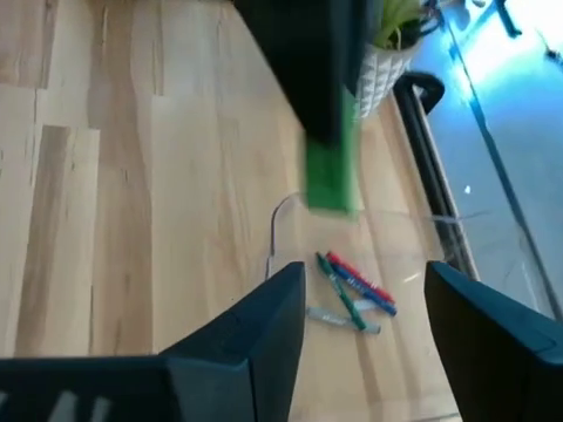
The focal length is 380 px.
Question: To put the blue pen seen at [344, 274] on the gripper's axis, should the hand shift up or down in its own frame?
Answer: Down.

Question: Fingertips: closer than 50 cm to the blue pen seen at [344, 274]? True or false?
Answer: True.

